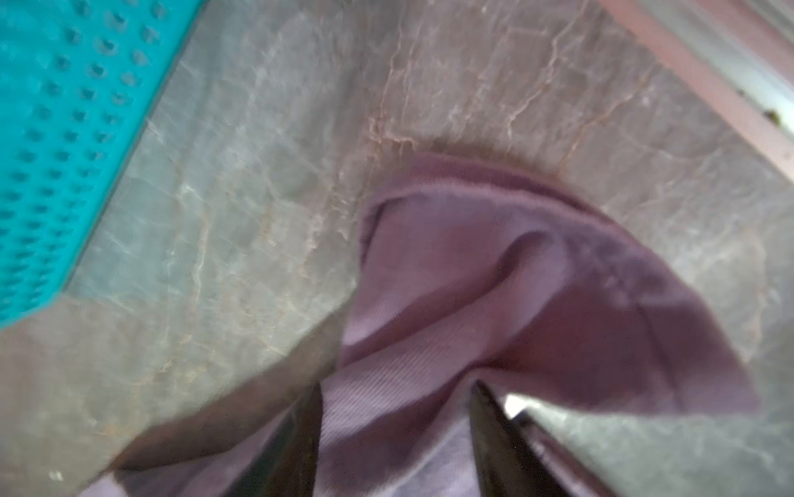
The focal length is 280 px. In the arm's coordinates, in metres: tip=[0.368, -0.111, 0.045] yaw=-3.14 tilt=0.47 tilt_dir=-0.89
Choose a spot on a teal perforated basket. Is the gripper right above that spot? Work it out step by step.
Teal perforated basket: at (87, 56)
Where the gripper would land: (405, 379)
Offset right in the picture: about -0.119 m
Offset up in the picture: about 0.115 m
Picture right, in the arm's axes = (cos(yaw), sin(yaw)) = (cos(-3.14), sin(-3.14)) = (-1.000, -0.002)
Picture up, in the arm's axes = (-sin(yaw), cos(yaw)) = (0.002, -1.000)
Move = offset right * picture right + offset up * picture up = -0.119 * (-1.000, -0.002) + 0.115 * (0.002, -1.000) = (0.119, -0.115) m
Goal = tip + move = (0.368, -0.111) + (0.119, -0.115) = (0.487, -0.226) m
Length of the move = sqrt(0.119^2 + (-0.115)^2) = 0.165 m
Lined up (within 0.02 m)? 0.165 >= 0.02, so no
